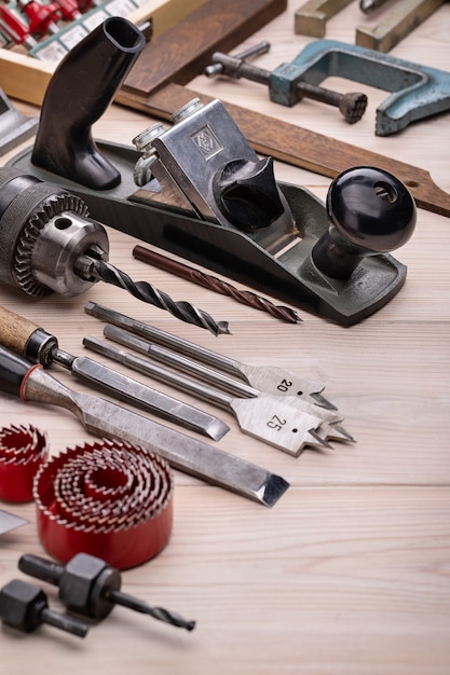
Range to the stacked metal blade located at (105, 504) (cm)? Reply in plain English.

The estimated depth of the stacked metal blade located at (105, 504) from the camera is 63.7 cm.

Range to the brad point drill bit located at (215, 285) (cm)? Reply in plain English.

The estimated depth of the brad point drill bit located at (215, 285) from the camera is 80.5 cm.

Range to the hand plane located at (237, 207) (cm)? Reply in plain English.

The estimated depth of the hand plane located at (237, 207) from the camera is 80.7 cm.

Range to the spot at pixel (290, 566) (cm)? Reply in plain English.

The estimated depth of the spot at pixel (290, 566) from the camera is 65.4 cm.

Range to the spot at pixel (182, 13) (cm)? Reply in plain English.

The estimated depth of the spot at pixel (182, 13) from the camera is 104.8 cm.

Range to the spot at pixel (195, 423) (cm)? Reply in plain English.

The estimated depth of the spot at pixel (195, 423) from the camera is 71.3 cm.

